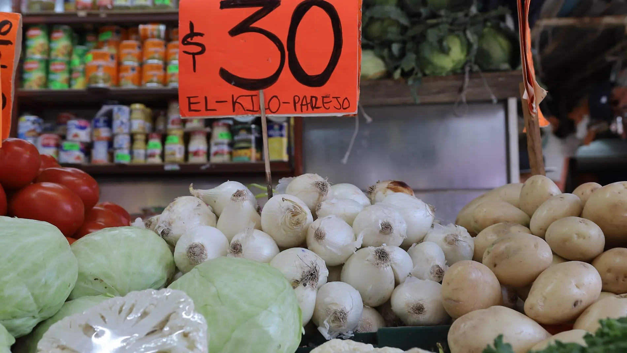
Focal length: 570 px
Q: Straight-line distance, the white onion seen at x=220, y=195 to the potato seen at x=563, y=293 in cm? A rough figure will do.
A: 47 centimetres
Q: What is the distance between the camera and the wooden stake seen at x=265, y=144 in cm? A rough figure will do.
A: 88 centimetres
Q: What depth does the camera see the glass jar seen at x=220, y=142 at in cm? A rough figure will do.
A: 177 centimetres
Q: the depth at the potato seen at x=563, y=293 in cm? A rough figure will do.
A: 63 centimetres
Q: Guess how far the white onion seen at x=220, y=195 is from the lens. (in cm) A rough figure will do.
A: 84 centimetres
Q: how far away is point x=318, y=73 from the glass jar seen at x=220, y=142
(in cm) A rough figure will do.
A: 95 centimetres
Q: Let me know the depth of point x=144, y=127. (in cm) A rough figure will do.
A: 179 centimetres
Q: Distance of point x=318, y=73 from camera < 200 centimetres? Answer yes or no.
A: yes
